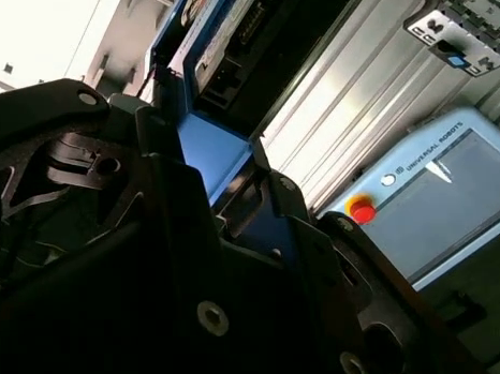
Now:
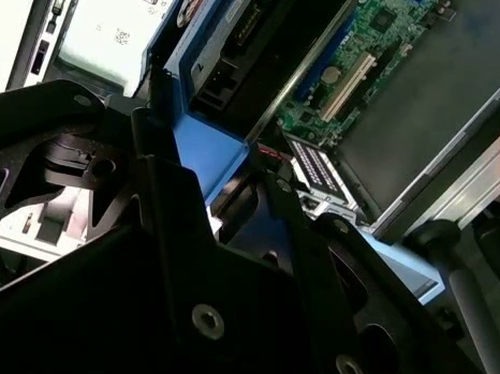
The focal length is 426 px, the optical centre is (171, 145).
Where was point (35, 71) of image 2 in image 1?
out of view
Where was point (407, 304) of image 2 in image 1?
on the gripper
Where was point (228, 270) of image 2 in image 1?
on the gripper
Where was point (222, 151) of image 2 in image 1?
moved
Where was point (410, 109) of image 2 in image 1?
out of view
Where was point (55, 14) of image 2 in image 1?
out of view
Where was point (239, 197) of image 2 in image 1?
moved
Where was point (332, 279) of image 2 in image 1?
on the gripper
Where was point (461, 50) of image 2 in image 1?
out of view
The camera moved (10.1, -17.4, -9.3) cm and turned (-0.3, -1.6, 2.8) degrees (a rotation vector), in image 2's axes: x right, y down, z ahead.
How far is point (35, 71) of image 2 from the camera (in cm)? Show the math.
In image 1: out of view, so can't triangulate
Depth by eye: about 29.8 cm
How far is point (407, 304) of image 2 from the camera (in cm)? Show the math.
In image 1: it moves with the camera, so can't triangulate
Depth by eye: about 10.0 cm
